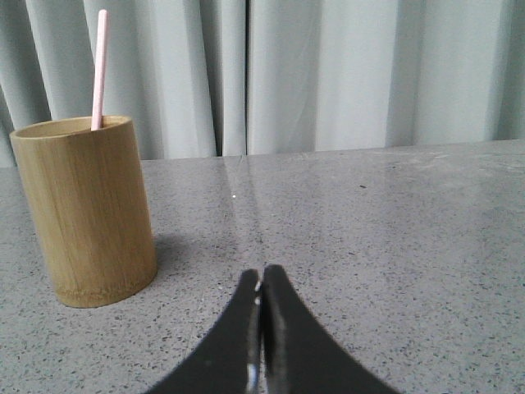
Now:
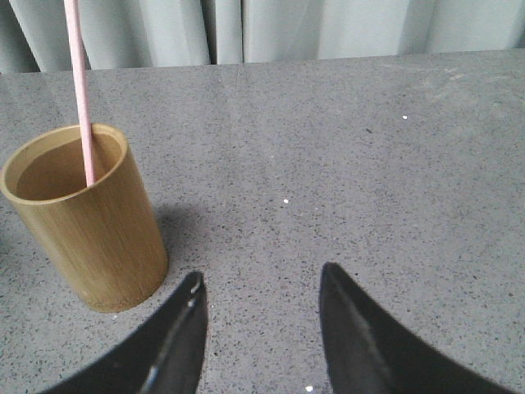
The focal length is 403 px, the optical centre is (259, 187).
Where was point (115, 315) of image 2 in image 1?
[92, 309]
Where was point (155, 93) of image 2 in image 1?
[163, 172]
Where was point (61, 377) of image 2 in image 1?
[20, 359]
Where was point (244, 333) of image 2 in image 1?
hidden
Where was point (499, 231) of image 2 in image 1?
[503, 242]
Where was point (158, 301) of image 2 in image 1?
[141, 298]
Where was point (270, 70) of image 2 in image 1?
[270, 157]
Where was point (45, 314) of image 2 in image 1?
[17, 311]
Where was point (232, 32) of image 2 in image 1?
[237, 127]
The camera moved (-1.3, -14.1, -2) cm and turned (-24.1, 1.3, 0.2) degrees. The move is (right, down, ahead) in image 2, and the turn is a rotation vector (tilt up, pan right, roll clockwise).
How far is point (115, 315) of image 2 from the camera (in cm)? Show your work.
Match in image 1: (92, 309)
Lens distortion: small
Without the rotation = (92, 309) rotated by (24.1, -1.3, -0.2) degrees = (87, 137)
Parallax in y = 137 − 315 = -178 px
Pixels from centre = 137 − 187 = -50 px
Depth = (focal length × move down − pixels from centre × move ahead) ÷ parallax = (403 × (-14.1) − (-50) × (-2)) ÷ (-178) = (-5682.3 − 100) ÷ (-178) = -5782.3 ÷ (-178) = 32.5 cm
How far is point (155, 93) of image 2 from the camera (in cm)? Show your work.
Match in image 1: (163, 172)
Lens distortion: small
Without the rotation = (163, 172) rotated by (24.1, -1.3, -0.2) degrees = (141, -12)
Parallax in y = -12 − 93 = -105 px
Pixels from centre = -12 − 187 = -199 px
Depth = (focal length × move down − pixels from centre × move ahead) ÷ parallax = (403 × (-14.1) − (-199) × (-2)) ÷ (-105) = (-5682.3 − 398) ÷ (-105) = -6080.3 ÷ (-105) = 57.9 cm
